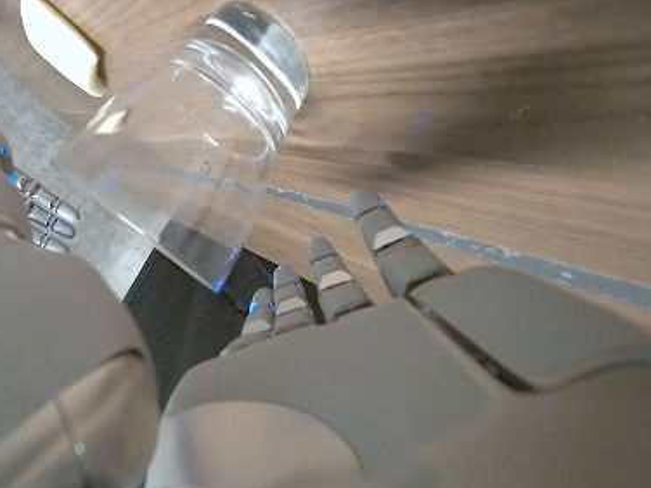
How far away does point (629, 108) sit from the point where this was shot? Tell me briefly.
=> 5.4 inches from the camera.
Would you say point (599, 231) or point (142, 12) is farther from the camera? Tell me briefly.
=> Point (142, 12), by depth.
What distance is point (470, 104) from the camera at? Tell me briefly.
=> The depth is 6.4 inches.
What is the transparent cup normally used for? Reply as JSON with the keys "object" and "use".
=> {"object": "transparent cup", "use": "holding drinks"}
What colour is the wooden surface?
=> Brown
How far from the camera would you say the spot @ (61, 37) is? Tell me briefly.
=> Depth: 11.3 inches.
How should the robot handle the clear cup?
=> Grip it gently but securely around its sides so it doesn't slip or break.
